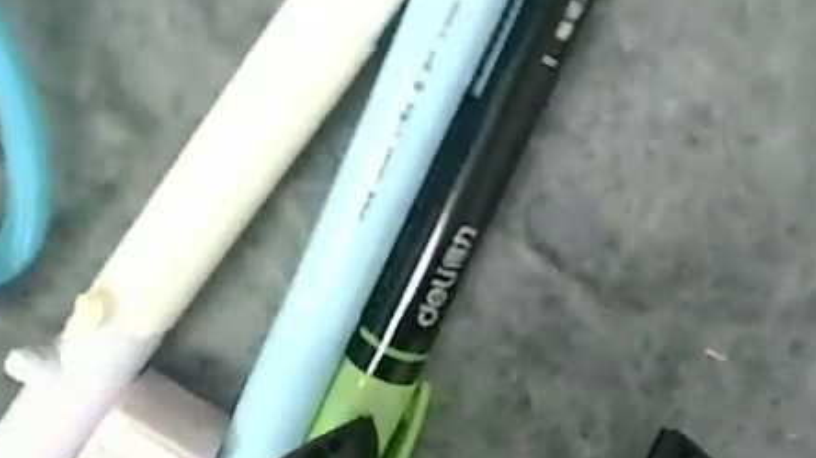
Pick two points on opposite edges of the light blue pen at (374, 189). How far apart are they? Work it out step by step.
True size ≈ 1.1 cm
Edge pixels: (338, 173), (411, 207)
Size in pixels = √((411 - 338)² + (207 - 173)²) = 81 px
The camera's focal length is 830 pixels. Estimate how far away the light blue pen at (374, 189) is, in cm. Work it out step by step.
Depth = focal length · true size / size in pixels = 830 · 1.1 / 81 = 11.3 cm
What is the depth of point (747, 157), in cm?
11.5
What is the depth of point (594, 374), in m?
0.125
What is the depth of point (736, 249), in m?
0.119
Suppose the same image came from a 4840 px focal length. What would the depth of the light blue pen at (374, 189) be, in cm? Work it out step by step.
Depth = focal length · true size / size in pixels = 4840 · 1.1 / 81 = 65.7 cm
